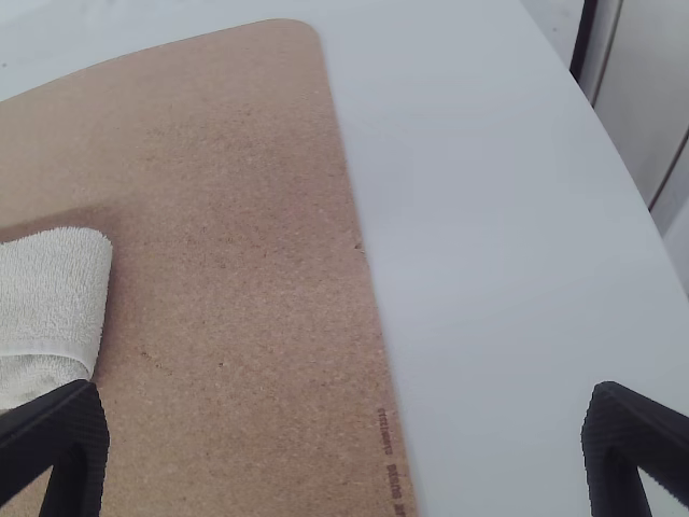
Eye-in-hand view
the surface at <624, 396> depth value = 3.3 in
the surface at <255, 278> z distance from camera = 12.9 in
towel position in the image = <54, 296>
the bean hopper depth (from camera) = not in the image
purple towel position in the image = can't see any purple towel
